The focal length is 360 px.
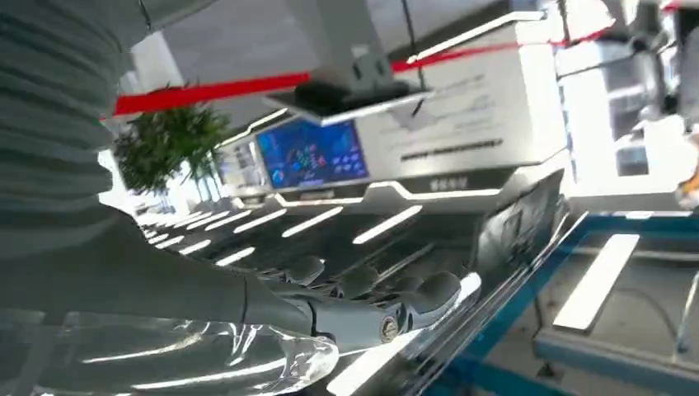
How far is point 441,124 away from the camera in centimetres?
556.4

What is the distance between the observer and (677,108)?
138.0 cm

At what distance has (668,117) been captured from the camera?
4.756ft

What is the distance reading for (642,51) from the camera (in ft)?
4.664
